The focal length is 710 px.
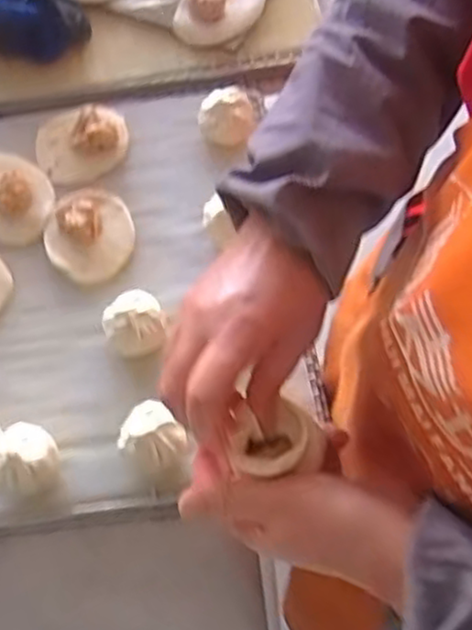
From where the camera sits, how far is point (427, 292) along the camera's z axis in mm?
331

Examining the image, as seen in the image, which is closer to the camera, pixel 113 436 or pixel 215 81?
pixel 113 436

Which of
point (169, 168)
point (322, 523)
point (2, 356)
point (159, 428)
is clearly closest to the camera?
point (322, 523)

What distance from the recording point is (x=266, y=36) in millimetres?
747

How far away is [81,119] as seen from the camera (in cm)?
69.6

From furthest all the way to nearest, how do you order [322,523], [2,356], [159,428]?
1. [2,356]
2. [159,428]
3. [322,523]

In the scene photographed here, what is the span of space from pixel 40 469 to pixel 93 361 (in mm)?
112

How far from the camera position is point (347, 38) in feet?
1.295

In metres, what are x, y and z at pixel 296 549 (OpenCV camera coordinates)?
(0.029, 0.115, 0.372)

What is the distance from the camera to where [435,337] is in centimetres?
32.8

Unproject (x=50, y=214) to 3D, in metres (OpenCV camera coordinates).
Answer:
(-0.180, -0.098, 0.679)

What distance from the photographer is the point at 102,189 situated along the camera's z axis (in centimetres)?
69.3

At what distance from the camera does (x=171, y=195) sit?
0.698 m

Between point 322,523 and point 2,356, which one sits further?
point 2,356

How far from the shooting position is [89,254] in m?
0.660

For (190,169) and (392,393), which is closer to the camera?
(392,393)

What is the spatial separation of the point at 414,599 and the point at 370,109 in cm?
24.2

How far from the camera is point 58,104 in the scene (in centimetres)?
73.9

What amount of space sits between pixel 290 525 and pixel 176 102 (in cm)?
49.7

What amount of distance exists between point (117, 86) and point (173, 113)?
69 millimetres

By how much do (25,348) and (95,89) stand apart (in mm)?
292

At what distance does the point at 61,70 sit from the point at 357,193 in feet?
1.578

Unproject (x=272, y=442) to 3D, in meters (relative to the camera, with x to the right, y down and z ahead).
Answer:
(0.020, 0.071, 0.413)
